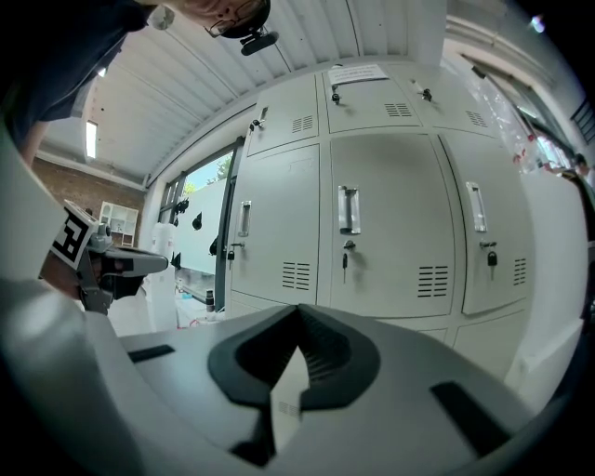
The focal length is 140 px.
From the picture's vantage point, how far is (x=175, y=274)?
192.2 centimetres

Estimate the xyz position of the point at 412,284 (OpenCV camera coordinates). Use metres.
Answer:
(0.222, 0.094, 0.219)

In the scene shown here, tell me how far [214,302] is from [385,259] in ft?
5.437

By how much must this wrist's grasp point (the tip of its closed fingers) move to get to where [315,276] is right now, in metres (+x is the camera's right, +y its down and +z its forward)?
(0.047, 0.036, 0.190)

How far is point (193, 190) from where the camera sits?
203.2cm

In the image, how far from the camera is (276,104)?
0.442 meters

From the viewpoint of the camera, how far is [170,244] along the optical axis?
126.6 centimetres

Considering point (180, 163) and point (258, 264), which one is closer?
point (258, 264)

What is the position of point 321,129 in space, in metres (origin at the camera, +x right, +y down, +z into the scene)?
(0.069, -0.303, 0.345)

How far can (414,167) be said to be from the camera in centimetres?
24.1

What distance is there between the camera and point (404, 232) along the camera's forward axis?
0.237 m

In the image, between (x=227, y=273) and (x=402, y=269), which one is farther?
(x=227, y=273)

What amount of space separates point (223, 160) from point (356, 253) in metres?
2.269

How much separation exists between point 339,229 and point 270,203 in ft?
0.646

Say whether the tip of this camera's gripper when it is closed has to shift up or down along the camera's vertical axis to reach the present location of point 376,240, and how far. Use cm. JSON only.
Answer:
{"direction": "up", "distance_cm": 4.3}

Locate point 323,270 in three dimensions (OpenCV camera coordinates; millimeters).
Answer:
(55, 74, 292)

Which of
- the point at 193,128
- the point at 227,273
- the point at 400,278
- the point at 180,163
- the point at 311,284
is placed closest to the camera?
the point at 400,278

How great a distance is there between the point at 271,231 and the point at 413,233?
318 millimetres

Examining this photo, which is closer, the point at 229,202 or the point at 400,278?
the point at 400,278

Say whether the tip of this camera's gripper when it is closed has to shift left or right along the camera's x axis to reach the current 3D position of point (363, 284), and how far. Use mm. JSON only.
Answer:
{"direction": "right", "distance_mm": 137}

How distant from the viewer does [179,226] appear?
6.607 ft

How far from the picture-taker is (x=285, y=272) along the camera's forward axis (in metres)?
0.325

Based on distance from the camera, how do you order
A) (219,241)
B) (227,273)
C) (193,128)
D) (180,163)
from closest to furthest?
(227,273)
(219,241)
(193,128)
(180,163)

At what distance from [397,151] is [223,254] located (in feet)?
5.143

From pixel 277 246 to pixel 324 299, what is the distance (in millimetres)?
165

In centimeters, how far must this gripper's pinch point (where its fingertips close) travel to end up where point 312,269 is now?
20.0

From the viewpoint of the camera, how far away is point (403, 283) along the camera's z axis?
22.7 centimetres
